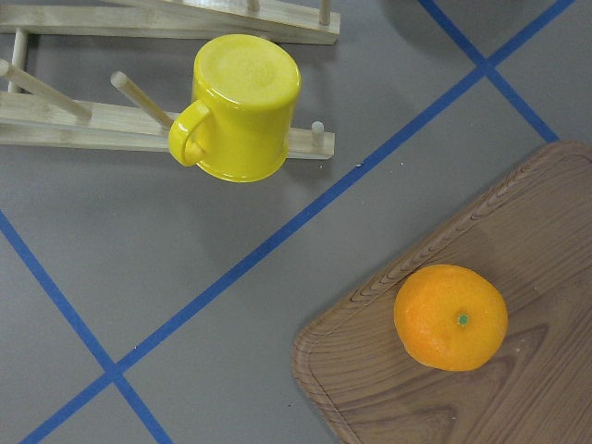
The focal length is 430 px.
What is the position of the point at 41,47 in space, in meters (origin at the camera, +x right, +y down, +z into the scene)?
(-0.225, -0.155, 0.377)

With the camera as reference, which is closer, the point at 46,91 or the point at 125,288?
the point at 46,91

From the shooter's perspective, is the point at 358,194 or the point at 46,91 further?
the point at 358,194

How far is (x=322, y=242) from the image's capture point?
0.35m

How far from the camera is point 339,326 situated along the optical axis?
33.5cm

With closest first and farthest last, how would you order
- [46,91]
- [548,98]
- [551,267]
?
1. [46,91]
2. [551,267]
3. [548,98]

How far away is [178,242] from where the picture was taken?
1.173 ft

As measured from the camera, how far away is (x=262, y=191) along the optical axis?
14.12 inches

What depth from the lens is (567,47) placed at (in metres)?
0.36

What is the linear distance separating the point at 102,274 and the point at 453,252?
286mm

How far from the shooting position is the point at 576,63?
1.176 ft

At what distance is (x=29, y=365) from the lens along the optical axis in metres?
0.35

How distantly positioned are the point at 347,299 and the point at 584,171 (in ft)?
0.70

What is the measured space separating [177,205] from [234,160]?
0.10 metres

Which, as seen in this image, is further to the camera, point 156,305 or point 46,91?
point 156,305

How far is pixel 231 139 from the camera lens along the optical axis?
0.27 metres

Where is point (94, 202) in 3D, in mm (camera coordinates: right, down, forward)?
(-170, -18, 363)

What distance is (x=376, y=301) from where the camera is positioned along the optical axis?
1.103 ft

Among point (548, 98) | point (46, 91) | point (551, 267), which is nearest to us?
point (46, 91)

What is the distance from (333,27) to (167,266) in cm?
23.9

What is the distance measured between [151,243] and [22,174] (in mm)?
129

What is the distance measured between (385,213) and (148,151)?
20.6cm

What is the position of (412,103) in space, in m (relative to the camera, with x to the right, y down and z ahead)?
(0.098, -0.101, 0.361)
